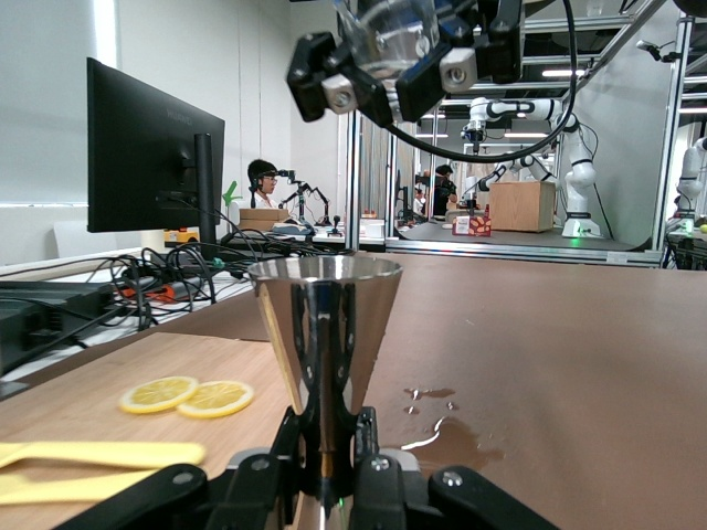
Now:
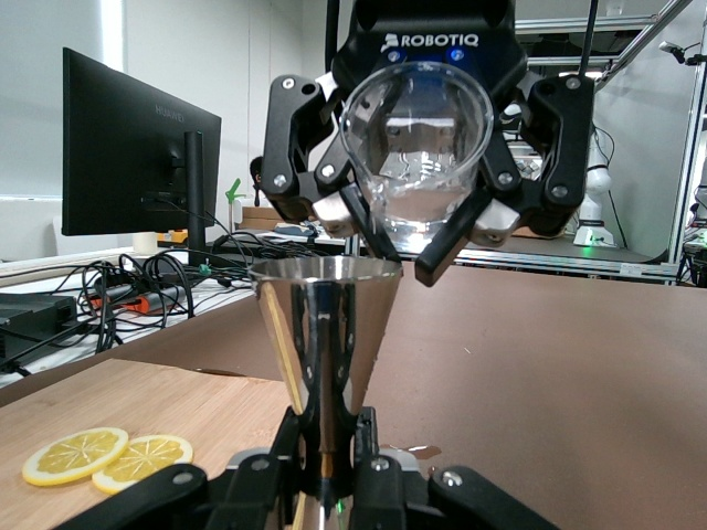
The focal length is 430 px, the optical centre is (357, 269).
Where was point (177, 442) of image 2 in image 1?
[238, 384]
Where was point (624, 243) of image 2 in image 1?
[610, 233]
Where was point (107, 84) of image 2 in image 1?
[126, 90]
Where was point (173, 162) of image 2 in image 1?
[184, 163]
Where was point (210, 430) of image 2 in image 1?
[261, 377]
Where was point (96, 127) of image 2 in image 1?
[117, 130]
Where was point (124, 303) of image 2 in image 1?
[151, 291]
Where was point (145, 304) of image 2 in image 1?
[170, 292]
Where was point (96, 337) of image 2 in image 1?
[135, 319]
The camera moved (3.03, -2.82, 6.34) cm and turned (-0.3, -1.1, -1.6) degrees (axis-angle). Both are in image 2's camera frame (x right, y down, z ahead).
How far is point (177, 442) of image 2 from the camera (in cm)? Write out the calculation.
Same point in image 1: (238, 384)
Lens distortion: small
With the camera's turn undone = (238, 384) rotated by (0.3, 1.1, 1.6) degrees = (244, 378)
Parallax in x = 244 − 177 = 67 px
Pixels from centre = 244 − 357 = -113 px
Depth = (focal length × move right − pixels from centre × move ahead) / parallax = (430 × 3.03 − (-113) × 6.34) / 67 = (1302.9 − (-716.42)) / 67 = 2019.32 / 67 = 30.1 cm
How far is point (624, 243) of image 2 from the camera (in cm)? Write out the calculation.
Same point in image 1: (610, 233)
Lens distortion: small
With the camera's turn undone = (610, 233) rotated by (0.3, 1.1, 1.6) degrees = (622, 238)
Parallax in y = 238 − 243 = -5 px, too small to triangulate
Depth by eye ≈ 237.1 cm
